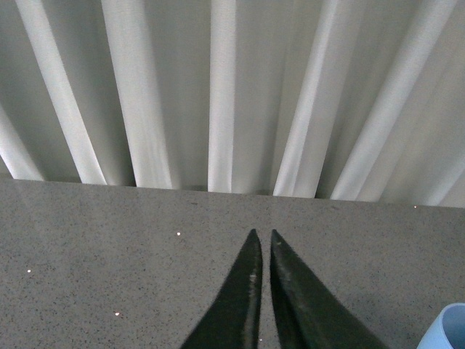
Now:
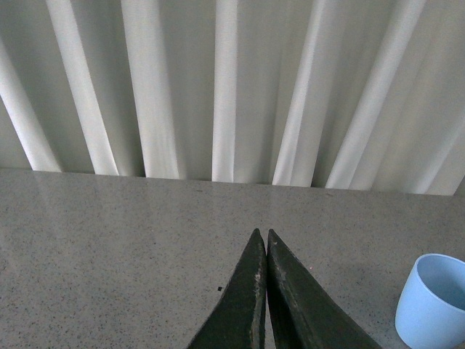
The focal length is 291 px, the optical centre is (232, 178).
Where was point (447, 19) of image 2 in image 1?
out of view
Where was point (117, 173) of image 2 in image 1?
[105, 182]
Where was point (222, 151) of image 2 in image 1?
[219, 161]
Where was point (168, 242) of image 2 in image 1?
[160, 268]
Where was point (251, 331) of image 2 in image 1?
on the gripper
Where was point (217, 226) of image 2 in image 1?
[213, 247]
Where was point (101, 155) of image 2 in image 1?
[86, 164]
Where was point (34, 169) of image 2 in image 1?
[14, 177]
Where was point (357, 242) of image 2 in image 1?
[365, 267]
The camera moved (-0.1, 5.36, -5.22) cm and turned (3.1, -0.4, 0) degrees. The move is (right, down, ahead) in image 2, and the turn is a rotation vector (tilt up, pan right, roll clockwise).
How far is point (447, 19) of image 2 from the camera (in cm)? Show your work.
Match in image 1: out of view, so can't triangulate
Estimated depth ≈ 45.4 cm
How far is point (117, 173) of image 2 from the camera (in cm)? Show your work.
Match in image 1: (105, 182)
Lens distortion: small
Without the rotation = (105, 182) rotated by (-3.1, 0.4, 0) degrees = (107, 198)
Shift in y = 198 - 173 = 25 px
Pixels from centre = 198 - 178 = 20 px
Depth = (focal length · move down - pixels from centre · move ahead) / shift = (291 · 5.36 - 20 · (-5.22)) / 25 = (1559.76 - (-104.4)) / 25 = 1664.16 / 25 = 66.6 cm
